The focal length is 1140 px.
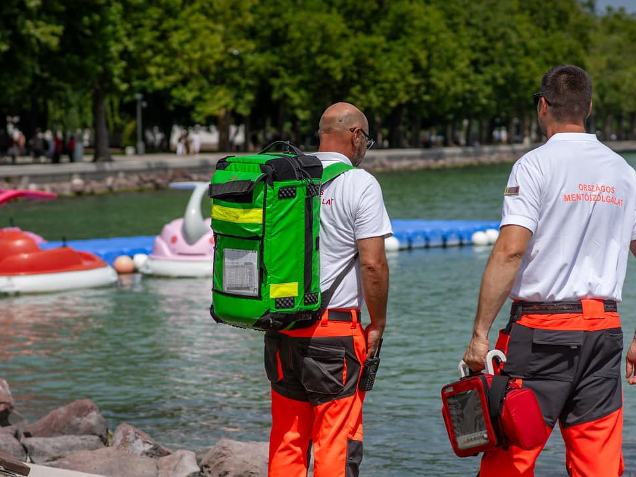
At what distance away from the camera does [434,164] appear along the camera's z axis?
69.1m

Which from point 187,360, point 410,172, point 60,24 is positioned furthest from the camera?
point 410,172

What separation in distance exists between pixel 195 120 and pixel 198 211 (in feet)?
161

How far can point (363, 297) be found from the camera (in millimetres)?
5452

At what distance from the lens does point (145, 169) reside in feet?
159

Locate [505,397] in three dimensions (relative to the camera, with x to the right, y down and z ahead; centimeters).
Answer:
(77, 66, 470)

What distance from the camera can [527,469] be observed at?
4787 mm

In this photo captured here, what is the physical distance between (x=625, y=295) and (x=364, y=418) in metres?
9.11

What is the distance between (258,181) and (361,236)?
0.55 m

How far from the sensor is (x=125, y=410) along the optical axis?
10676 millimetres

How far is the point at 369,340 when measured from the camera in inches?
211

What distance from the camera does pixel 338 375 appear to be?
5187 millimetres

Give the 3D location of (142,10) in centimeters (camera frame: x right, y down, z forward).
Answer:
(-819, -1063, 5349)

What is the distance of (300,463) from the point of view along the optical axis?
534 cm

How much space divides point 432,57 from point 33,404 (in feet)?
215

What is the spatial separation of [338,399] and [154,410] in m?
5.69

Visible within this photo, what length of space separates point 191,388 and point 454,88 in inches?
2614

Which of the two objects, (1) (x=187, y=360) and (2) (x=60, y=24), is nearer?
(1) (x=187, y=360)

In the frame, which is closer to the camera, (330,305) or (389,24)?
(330,305)

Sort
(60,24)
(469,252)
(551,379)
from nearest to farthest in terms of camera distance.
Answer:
1. (551,379)
2. (469,252)
3. (60,24)

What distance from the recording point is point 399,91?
70095 millimetres

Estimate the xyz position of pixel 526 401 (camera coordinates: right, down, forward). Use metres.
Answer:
(0.86, 0.67, 4.69)
